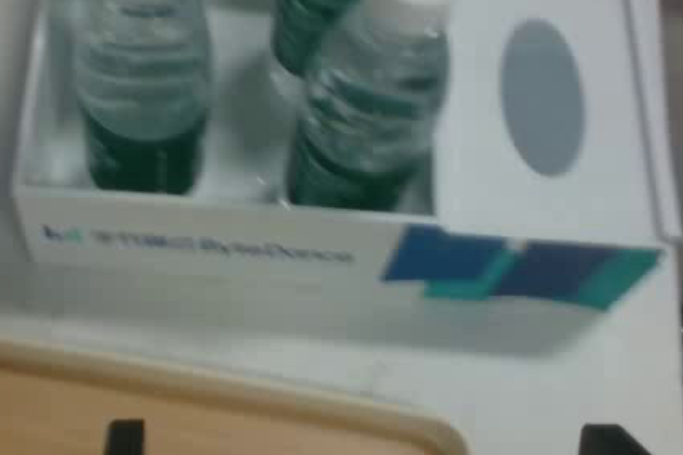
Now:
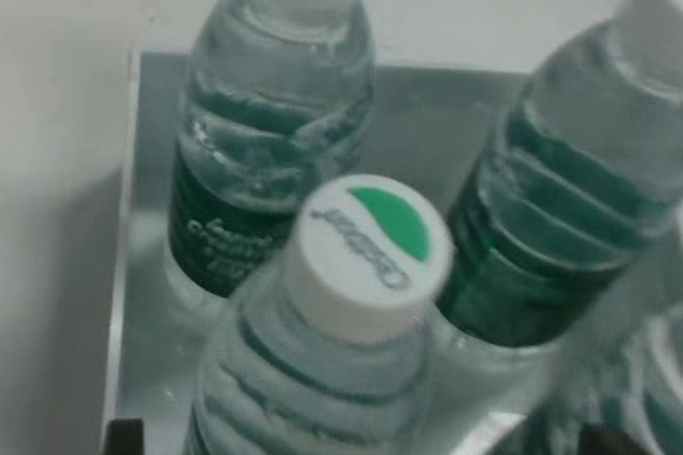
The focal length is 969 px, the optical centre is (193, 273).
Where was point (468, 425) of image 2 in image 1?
hidden
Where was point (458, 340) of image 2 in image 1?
[292, 79]
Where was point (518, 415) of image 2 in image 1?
hidden
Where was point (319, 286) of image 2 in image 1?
out of view
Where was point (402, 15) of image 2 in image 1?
out of view
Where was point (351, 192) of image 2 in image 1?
out of view
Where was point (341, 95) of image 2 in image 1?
out of view
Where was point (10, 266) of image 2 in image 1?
out of view
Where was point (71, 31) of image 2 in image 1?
out of view
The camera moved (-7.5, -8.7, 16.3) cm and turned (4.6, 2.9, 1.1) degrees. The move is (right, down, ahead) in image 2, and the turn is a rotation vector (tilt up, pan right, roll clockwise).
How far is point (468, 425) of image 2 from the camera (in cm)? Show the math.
Match in image 1: hidden, so can't triangulate
Depth by eye ≈ 37.6 cm
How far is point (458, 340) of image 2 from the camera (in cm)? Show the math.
Match in image 1: (292, 79)
Lens distortion: small
Without the rotation = (292, 79) rotated by (-4.6, -2.9, -1.1) degrees = (239, 158)
Disparity in x = 239 − 458 = -219 px
Pixels from centre = 239 − 193 = 46 px
Depth = (focal length × move right − pixels from centre × move ahead) ÷ disparity = (969 × (-7.5) − 46 × 16.3) ÷ (-219) = (-7267.5 − 749.8) ÷ (-219) = -8017.3 ÷ (-219) = 36.6 cm
